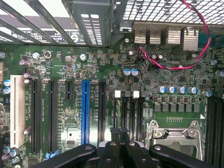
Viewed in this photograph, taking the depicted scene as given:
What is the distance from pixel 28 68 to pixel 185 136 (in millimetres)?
220

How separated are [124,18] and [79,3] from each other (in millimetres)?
76

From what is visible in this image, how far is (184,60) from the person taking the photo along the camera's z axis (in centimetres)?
19.4

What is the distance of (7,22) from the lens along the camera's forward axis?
0.381 feet

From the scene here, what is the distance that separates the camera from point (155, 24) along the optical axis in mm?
157

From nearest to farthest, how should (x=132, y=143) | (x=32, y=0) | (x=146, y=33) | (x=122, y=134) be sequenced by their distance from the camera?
(x=32, y=0), (x=132, y=143), (x=122, y=134), (x=146, y=33)

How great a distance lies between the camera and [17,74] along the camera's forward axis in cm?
18.5

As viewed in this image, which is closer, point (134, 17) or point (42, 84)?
point (134, 17)

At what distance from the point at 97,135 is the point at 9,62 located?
5.66 inches

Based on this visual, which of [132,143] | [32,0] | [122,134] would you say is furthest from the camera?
[122,134]

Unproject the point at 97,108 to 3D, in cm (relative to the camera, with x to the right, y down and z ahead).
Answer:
(-1.9, 3.1, 19.0)

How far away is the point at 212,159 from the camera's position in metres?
0.195

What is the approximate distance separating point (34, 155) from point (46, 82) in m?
0.095

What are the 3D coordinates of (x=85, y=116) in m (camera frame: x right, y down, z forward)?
(-0.033, 0.040, 0.183)

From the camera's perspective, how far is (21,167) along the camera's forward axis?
18.9 centimetres

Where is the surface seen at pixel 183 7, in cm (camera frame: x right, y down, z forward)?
(5.9, -6.3, 12.2)

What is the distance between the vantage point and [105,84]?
0.602ft

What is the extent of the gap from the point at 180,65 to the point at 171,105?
0.170ft

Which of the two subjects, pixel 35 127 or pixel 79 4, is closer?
pixel 79 4

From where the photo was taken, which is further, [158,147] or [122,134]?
[122,134]

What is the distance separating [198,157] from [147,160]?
0.157 meters

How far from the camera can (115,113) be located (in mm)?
190

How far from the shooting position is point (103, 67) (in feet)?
0.622
